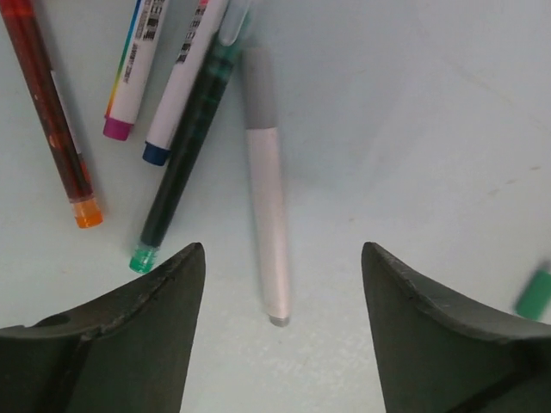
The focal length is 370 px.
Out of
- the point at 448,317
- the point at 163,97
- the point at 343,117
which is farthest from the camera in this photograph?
the point at 343,117

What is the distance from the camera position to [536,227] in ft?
0.659

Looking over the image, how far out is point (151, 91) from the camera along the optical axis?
0.146 m

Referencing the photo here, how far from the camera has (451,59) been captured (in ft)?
0.542

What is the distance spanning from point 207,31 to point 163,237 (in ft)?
0.273

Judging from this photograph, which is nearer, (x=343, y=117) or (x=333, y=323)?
(x=343, y=117)

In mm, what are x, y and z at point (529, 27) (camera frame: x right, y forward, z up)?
(119, 168, 85)

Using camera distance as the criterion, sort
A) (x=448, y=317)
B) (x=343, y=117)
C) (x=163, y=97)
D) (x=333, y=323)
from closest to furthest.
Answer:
(x=448, y=317), (x=163, y=97), (x=343, y=117), (x=333, y=323)

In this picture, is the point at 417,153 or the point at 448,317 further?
the point at 417,153

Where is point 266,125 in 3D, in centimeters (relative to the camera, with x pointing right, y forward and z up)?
(-0.4, 15.6, 3.4)

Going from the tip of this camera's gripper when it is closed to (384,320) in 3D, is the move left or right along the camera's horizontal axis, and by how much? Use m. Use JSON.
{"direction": "right", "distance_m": 0.031}

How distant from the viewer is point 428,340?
7.9cm

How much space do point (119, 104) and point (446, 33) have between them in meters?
0.141

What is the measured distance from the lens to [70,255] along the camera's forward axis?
15.7 cm

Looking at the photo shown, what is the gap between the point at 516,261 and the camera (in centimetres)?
20.5

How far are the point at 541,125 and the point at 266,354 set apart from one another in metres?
0.185

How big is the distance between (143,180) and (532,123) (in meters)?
0.190

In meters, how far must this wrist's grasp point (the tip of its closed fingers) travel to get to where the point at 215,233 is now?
0.035

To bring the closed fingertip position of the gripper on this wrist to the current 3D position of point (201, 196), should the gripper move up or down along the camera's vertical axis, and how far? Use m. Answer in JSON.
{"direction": "up", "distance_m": 0.022}

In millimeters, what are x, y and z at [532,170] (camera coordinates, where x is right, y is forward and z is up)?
(137, 190, 19)

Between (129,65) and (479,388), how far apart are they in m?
0.138

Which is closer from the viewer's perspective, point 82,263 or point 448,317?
point 448,317

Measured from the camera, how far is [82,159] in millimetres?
144

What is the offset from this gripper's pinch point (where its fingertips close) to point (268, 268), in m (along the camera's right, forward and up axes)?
(-0.007, 0.025, -0.011)

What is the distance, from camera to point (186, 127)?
144 millimetres

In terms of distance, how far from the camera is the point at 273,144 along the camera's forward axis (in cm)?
15.9

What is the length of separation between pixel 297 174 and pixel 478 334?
0.114 m
